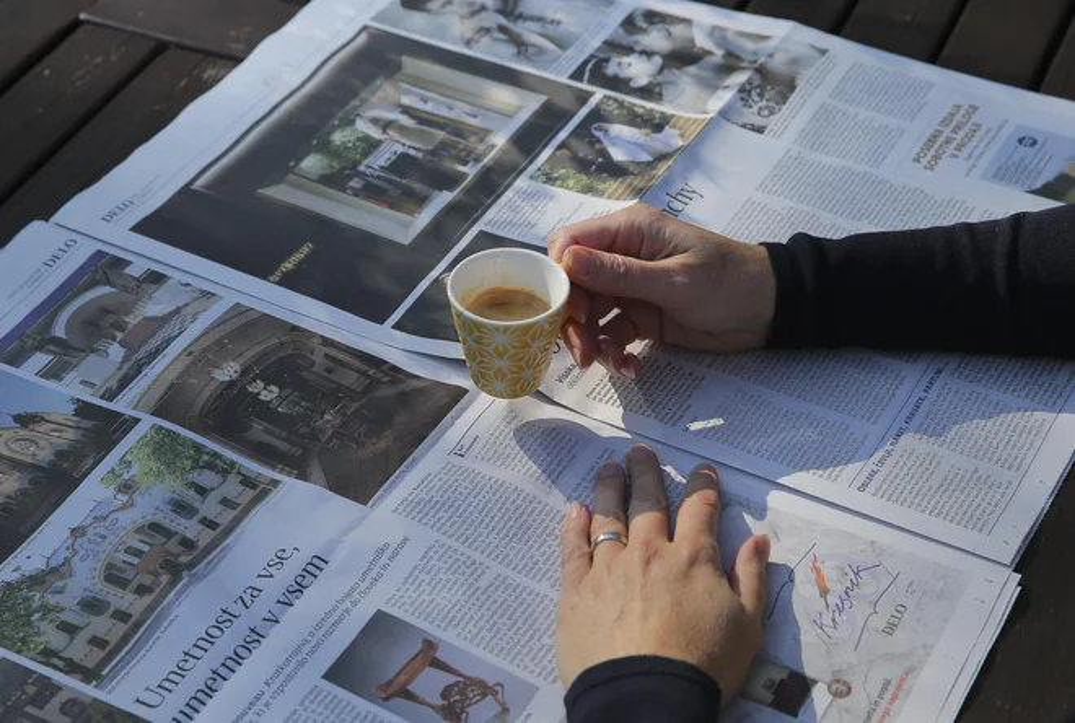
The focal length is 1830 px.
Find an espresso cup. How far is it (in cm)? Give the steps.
Location: (508, 339)
Edge pixels: (507, 398), (508, 249)
Size in pixels = sqrt((508 - 507)^2 + (398 - 249)^2) = 149 px
True size: about 7.2 cm
Depth = focal length * true size / size in pixels = 1830 * 7.2 / 149 = 88.4 cm
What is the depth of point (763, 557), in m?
0.828
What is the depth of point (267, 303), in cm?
97.0
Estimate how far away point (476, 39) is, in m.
1.130
